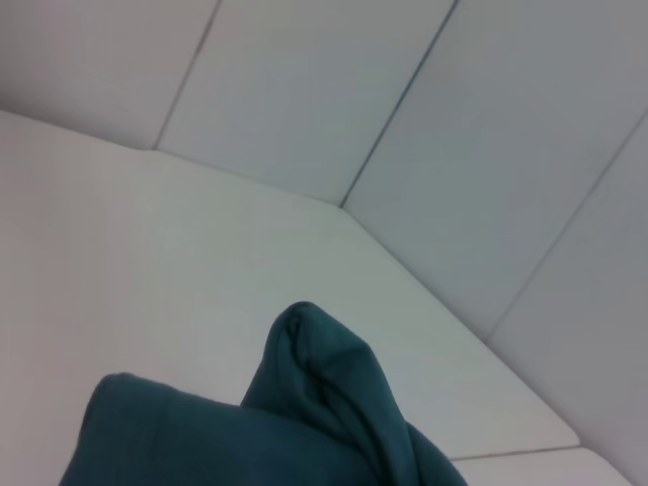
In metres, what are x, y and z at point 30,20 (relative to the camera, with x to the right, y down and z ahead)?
(-0.345, -0.273, 0.750)

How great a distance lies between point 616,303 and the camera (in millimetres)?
797

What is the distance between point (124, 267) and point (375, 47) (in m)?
0.627

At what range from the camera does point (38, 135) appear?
76.1 centimetres

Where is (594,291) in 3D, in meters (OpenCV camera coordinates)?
(0.365, 0.058, 0.820)

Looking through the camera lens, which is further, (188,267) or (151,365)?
(188,267)

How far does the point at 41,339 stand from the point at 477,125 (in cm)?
76.0

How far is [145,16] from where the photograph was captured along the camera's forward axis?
81.3 cm

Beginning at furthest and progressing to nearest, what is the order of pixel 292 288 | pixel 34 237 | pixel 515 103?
pixel 515 103 > pixel 292 288 > pixel 34 237

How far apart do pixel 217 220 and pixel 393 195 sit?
39.9cm

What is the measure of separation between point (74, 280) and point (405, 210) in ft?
2.179

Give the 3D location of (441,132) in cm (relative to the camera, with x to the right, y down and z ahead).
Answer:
(21.0, -19.4, 104.2)

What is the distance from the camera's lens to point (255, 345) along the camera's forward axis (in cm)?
58.0

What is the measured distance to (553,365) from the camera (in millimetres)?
845

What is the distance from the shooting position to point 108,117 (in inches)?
33.91

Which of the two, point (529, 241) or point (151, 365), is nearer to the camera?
point (151, 365)

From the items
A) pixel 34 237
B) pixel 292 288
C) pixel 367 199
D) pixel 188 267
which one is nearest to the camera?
pixel 34 237

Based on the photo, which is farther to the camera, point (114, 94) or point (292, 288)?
point (114, 94)

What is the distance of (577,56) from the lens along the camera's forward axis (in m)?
0.885

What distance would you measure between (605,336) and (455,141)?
392 mm

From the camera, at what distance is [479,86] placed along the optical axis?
3.283 feet

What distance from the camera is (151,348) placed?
0.497m

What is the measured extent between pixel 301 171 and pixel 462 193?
0.282 meters
